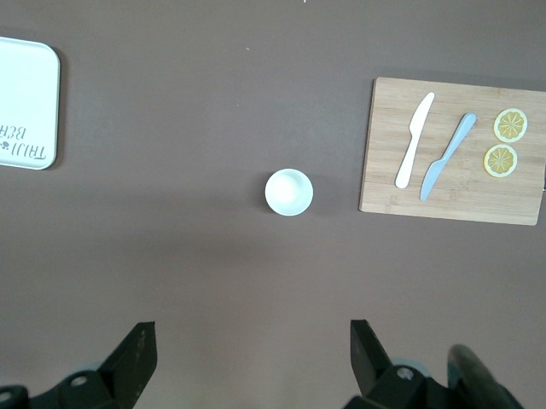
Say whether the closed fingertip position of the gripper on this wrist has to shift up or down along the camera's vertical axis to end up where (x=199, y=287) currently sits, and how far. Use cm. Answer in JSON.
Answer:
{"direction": "down", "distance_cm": 9.8}

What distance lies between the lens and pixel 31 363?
66.1 centimetres

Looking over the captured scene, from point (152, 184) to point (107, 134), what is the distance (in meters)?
0.121

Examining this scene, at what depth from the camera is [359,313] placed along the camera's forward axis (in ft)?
2.112

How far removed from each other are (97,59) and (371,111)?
0.494 m

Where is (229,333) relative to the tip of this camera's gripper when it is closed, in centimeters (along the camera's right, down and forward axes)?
(-8.0, 19.3, 48.7)

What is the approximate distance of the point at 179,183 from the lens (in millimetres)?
610

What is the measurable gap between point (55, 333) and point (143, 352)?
0.674 metres

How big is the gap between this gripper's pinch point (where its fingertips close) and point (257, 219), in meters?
0.457

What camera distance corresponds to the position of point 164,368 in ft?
2.170

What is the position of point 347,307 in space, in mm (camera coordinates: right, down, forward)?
(142, 198, 642)

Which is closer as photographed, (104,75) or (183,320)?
(104,75)

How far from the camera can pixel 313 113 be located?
23.32 inches

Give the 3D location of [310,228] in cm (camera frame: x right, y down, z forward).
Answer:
(6.6, 4.3, 62.2)

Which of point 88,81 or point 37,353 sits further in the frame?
point 37,353

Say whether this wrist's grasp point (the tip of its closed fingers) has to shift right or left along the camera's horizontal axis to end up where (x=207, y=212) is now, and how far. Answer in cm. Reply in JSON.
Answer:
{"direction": "left", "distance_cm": 11.5}

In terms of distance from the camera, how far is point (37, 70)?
0.577 m

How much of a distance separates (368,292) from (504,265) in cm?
26.6

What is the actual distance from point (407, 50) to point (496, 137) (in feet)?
0.726

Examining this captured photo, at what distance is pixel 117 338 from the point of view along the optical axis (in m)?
0.653

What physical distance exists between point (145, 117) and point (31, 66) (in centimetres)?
21.3

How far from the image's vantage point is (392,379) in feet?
0.332

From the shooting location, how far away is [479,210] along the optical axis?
60.3 centimetres

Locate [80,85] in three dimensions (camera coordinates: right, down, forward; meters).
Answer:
(-0.348, -0.216, 0.586)

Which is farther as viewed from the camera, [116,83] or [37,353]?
[37,353]
